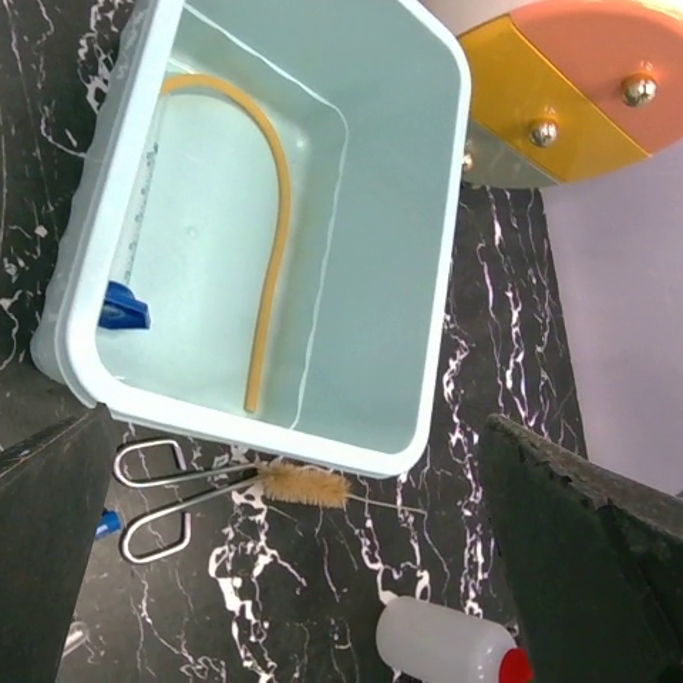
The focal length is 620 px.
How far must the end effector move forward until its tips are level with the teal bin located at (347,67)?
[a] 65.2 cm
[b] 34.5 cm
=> b
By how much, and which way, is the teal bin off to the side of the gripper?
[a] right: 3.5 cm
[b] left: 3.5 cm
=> a
